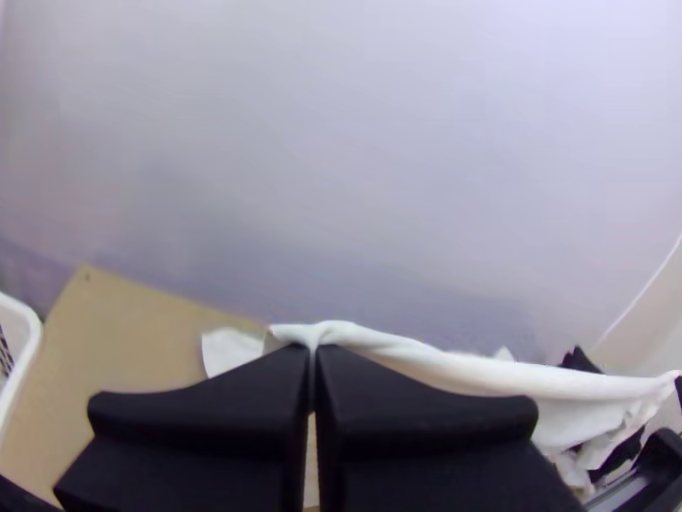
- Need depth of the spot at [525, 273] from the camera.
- About 66.9cm.
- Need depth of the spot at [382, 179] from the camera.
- About 51.0cm.
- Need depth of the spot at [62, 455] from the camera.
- About 19.6cm.
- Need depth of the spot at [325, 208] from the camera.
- About 53.0cm.
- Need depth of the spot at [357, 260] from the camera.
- About 59.8cm.
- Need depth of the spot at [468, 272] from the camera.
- About 64.7cm.
